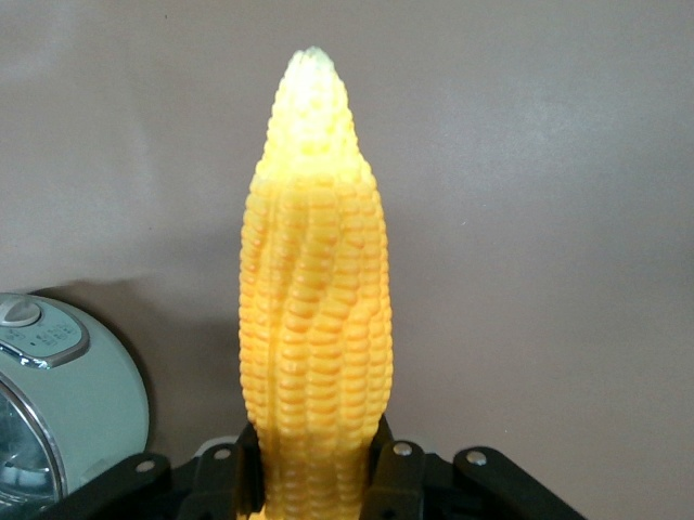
Prompt: Which object, the spot at column 20, row 313 or the corn at column 315, row 302, has more distance to the camera?
Response: The spot at column 20, row 313

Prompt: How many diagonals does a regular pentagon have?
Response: A regular pentagon has five diagonals.

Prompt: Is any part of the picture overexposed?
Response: Yes, the upper end of the yellow object is washed out by bright light.

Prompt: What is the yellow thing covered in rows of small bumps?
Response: It is an ear of corn with its kernels showing.

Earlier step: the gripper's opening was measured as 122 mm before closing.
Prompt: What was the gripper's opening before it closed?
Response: 122 mm

Prompt: Could you tell me how far apart the spot at pixel column 385, row 194 and the spot at pixel column 56, row 333 really are (cm)? Don't use digits.
Response: Thirty-four centimetres

Prompt: Report the point-to-point distance between the spot at column 20, row 313 and the corn at column 315, row 302. [cm] Don't use digits.
Response: Forty centimetres

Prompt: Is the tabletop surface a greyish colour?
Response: Yes, it's greyish.

Prompt: Which has more distance from the camera: the spot at pixel column 99, row 157 or the spot at pixel column 312, row 372?
Response: The spot at pixel column 99, row 157

